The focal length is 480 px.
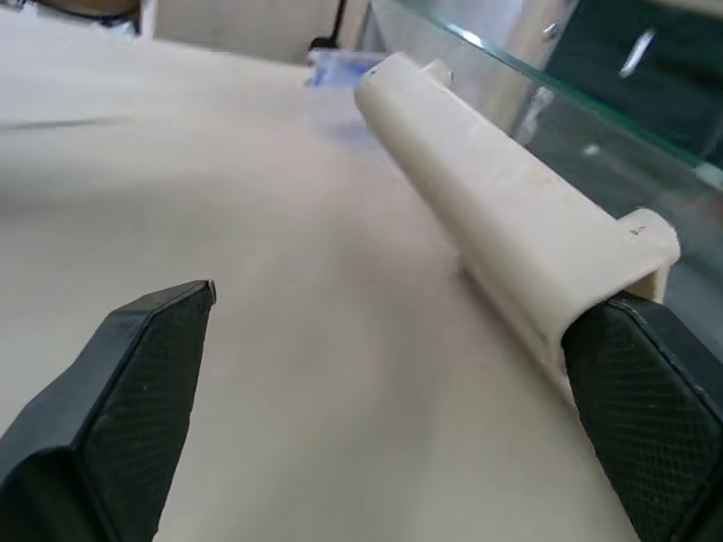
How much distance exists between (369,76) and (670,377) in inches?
5.67

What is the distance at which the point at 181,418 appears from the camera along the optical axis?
82 mm

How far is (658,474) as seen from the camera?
6.6 centimetres

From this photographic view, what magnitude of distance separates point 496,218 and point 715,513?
0.213 ft

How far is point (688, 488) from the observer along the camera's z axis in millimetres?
61

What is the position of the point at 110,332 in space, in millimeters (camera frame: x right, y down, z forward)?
(-37, 9, 71)

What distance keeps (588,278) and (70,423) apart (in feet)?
0.270

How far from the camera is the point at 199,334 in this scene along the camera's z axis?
94 mm

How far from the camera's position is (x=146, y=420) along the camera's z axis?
6.9 cm

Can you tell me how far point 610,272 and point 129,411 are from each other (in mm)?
80

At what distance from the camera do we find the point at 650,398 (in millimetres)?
67

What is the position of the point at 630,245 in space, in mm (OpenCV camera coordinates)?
(50, -5, 88)

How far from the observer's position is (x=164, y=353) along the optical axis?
74mm

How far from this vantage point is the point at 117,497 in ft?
0.201

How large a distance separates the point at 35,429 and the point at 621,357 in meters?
0.081

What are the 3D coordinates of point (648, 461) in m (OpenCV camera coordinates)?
(0.040, 0.027, 0.067)

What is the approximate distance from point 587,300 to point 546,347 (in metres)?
0.013

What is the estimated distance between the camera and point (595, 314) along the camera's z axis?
81 mm
